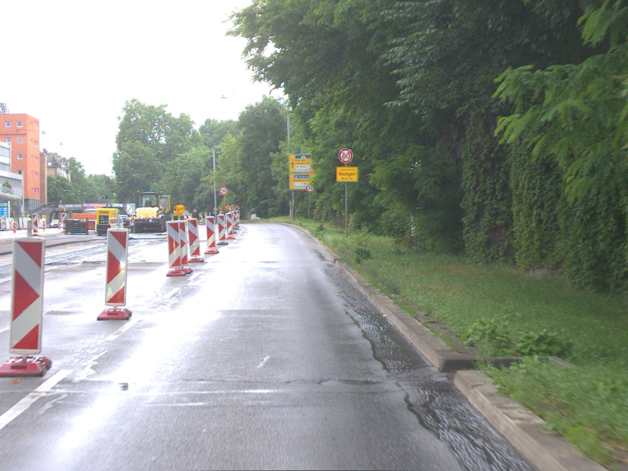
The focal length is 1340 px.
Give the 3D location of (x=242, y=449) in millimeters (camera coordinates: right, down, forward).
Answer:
(-469, 1389, 8793)

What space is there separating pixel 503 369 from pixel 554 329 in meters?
3.45

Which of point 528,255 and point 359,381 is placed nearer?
point 359,381

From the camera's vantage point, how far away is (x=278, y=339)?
15.8m

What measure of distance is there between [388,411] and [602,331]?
622 cm

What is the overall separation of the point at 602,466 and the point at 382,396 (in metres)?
3.89

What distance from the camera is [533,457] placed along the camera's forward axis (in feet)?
27.0

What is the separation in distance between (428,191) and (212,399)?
2467cm

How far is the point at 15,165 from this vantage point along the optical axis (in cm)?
1247

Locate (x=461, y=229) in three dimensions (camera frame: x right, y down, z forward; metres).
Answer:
(3.86, -0.15, 35.22)

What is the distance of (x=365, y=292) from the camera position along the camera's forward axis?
24.3 m

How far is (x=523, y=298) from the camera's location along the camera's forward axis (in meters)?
20.6

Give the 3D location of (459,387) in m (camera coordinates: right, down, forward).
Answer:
(1.23, 1.28, 11.42)

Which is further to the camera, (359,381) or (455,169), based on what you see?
(455,169)

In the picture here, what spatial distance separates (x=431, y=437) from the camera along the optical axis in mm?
9303

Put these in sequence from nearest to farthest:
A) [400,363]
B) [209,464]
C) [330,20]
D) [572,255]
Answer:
[209,464]
[400,363]
[572,255]
[330,20]

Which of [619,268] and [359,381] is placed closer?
[359,381]

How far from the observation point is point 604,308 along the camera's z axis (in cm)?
1897

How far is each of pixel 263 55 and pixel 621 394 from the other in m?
26.2

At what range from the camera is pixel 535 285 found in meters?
22.9

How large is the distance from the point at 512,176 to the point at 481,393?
20279 mm

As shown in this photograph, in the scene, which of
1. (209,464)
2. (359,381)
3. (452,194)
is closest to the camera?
(209,464)

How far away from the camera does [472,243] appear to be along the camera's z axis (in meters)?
34.6
